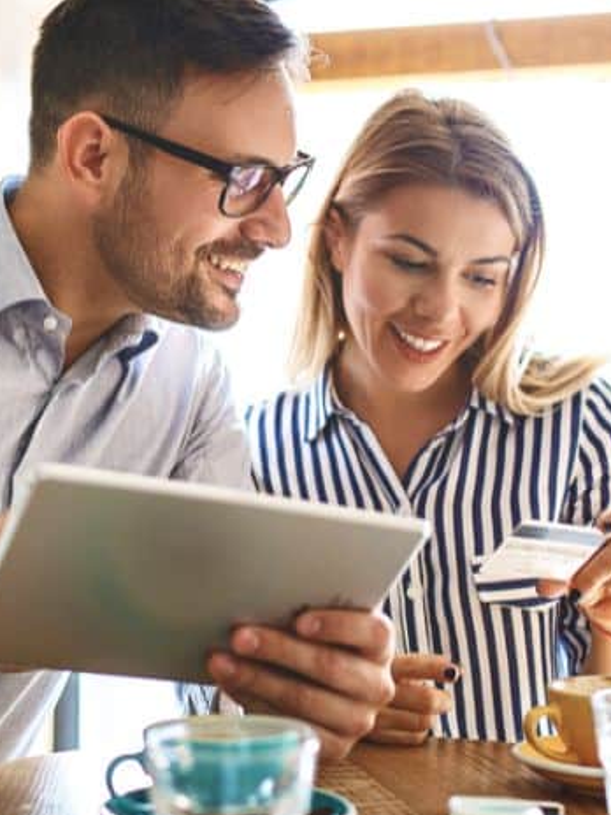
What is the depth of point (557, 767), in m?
1.19
